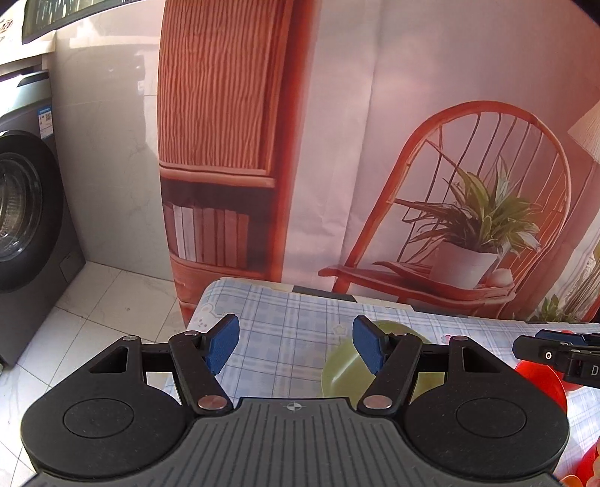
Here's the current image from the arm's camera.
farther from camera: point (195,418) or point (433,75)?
point (433,75)

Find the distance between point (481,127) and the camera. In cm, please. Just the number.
29.5

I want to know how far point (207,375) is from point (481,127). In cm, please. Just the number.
41.6

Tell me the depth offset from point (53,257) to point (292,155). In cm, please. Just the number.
-41.4

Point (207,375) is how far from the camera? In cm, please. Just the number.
7.1

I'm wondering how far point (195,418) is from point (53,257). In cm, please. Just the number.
113.5

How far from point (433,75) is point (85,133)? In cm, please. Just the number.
99.3

